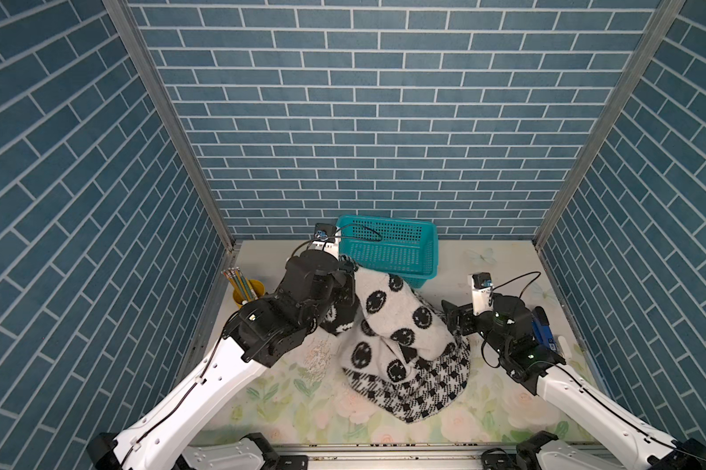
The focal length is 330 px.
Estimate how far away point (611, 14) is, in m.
0.74
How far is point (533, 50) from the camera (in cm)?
79.3
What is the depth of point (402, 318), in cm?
82.0
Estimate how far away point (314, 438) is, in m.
0.80
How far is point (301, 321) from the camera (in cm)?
46.0
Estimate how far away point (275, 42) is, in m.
0.77
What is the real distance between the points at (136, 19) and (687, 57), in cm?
119.7
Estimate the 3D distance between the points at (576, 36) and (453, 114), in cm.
31.3
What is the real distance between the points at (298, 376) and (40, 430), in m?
0.50
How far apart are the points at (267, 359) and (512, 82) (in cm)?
88.5
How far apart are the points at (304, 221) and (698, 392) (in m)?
1.15
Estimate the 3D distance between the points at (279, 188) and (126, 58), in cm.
47.3
